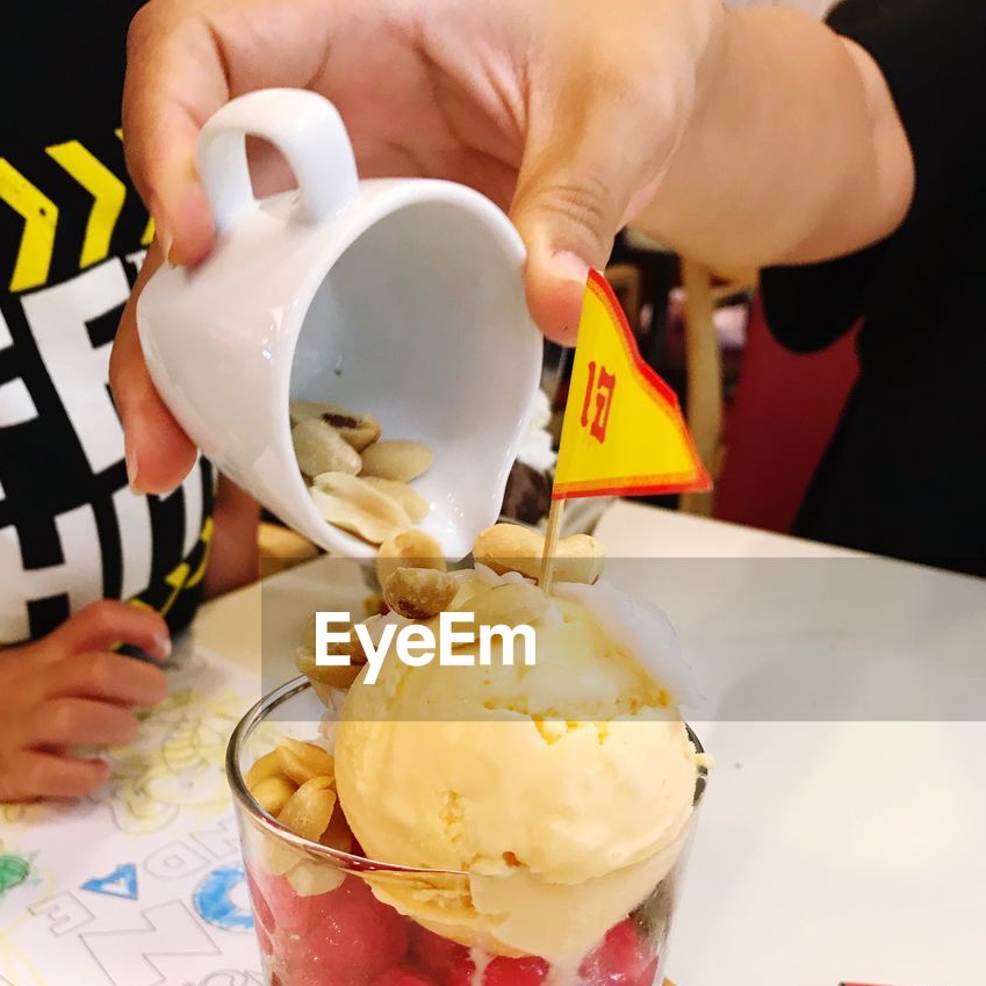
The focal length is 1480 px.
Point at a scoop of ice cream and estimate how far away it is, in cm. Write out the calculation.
Location: (519, 765)
Endpoints: (336, 762), (695, 771)
Size in pixels = sqrt((695 - 336)^2 + (771 - 762)^2) = 359 px
Actual size: about 5.6 cm
Depth = focal length * actual size / size in pixels = 1480 * 5.6 / 359 = 23.1 cm
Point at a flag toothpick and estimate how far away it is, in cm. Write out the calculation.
Location: (618, 420)
Endpoints: (546, 590), (594, 268)
Size in pixels = sqrt((594 - 546)^2 + (590 - 268)^2) = 326 px
Actual size: about 5.0 cm
Depth = focal length * actual size / size in pixels = 1480 * 5.0 / 326 = 22.7 cm
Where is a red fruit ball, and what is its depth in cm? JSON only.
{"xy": [342, 956], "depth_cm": 24.3}
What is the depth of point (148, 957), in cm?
33.7
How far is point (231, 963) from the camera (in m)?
0.335
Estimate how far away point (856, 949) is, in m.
0.342
